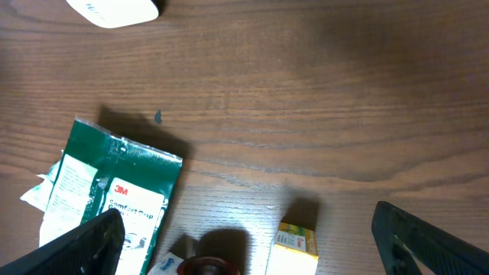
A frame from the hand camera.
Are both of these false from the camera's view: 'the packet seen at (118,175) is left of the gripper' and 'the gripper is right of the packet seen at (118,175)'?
no
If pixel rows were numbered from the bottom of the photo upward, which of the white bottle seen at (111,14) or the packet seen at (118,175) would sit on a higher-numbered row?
the white bottle
